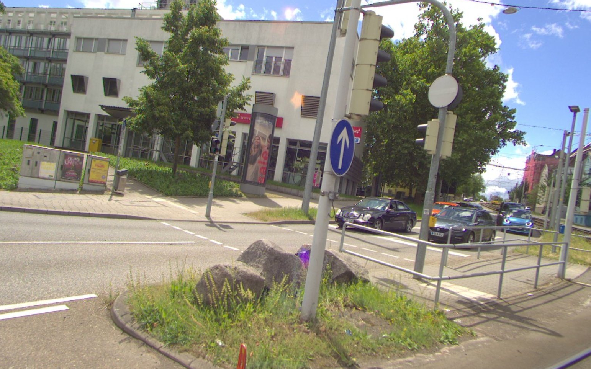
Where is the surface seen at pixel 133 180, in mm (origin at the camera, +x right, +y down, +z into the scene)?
(-8077, -209, 18637)

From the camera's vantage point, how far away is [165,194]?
16.3 m

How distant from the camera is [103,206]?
1169cm

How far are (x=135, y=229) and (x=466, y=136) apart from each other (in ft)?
86.1

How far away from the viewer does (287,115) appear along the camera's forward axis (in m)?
28.7

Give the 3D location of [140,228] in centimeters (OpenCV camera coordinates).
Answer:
(-396, 109, 955)

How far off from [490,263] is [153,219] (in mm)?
9517

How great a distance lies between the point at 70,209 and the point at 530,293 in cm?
1141

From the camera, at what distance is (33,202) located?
10.8m

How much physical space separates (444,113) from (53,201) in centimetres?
1123

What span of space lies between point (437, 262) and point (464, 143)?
2217cm

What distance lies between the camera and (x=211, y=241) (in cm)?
883

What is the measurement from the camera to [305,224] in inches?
602

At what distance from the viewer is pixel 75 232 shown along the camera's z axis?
7.96 meters

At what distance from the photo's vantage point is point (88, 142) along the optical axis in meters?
34.3

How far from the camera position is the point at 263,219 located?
47.7 feet

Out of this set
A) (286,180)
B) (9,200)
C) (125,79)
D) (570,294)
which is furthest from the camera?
(125,79)

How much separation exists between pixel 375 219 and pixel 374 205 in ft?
9.14

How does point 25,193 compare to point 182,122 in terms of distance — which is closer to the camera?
point 25,193

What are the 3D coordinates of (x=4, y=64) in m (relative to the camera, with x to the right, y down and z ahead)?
(-23.96, -9.54, 30.56)

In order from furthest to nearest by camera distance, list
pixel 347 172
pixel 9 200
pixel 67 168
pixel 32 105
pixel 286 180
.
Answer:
1. pixel 32 105
2. pixel 286 180
3. pixel 67 168
4. pixel 9 200
5. pixel 347 172

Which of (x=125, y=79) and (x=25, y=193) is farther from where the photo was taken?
(x=125, y=79)

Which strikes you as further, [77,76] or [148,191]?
[77,76]
